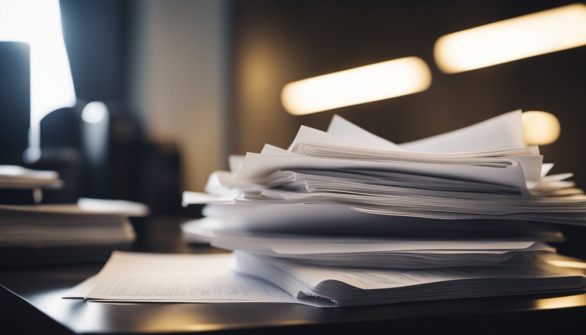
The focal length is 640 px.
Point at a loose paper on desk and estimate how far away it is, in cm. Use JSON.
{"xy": [182, 281], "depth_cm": 55.3}
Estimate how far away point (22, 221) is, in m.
0.69
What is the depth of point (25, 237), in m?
0.68
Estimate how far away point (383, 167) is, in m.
0.52
